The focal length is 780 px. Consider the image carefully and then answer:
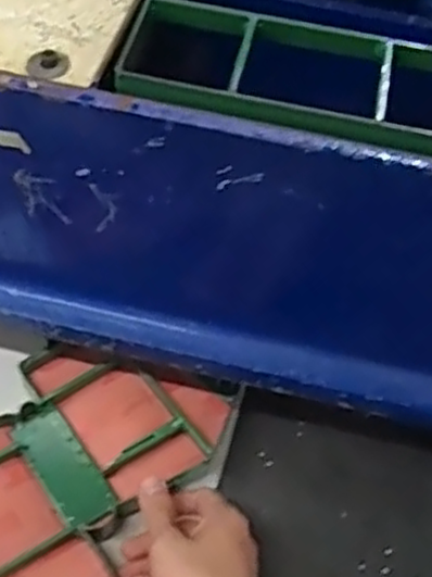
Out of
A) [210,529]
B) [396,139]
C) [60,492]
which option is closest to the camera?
[396,139]

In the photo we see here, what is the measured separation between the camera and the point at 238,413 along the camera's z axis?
644 mm

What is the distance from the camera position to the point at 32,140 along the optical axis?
448mm

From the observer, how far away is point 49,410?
0.611 meters

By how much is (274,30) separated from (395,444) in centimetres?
37.3

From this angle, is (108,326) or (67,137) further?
(108,326)

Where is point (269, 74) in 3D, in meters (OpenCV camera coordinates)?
(0.032, -0.129, 0.469)

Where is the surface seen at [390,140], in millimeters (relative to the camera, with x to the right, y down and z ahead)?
(91, -77, 408)

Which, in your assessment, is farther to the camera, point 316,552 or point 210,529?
point 316,552

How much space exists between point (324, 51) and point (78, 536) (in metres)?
0.368

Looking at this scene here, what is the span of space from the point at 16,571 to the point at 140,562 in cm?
8.5

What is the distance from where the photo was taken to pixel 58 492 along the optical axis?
0.585 m

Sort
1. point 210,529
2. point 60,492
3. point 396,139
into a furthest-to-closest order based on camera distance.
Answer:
point 60,492
point 210,529
point 396,139

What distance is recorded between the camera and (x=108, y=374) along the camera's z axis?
0.632 m

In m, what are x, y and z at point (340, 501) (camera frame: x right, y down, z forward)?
(0.099, 0.169, 0.622)

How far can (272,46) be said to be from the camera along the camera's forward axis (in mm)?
458

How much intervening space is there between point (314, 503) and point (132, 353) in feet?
0.626

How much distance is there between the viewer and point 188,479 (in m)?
0.608

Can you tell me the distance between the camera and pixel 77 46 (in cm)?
45.0

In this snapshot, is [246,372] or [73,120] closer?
[73,120]

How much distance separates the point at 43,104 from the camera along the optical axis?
42.2cm

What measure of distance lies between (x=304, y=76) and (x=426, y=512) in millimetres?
363

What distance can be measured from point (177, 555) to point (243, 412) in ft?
0.545
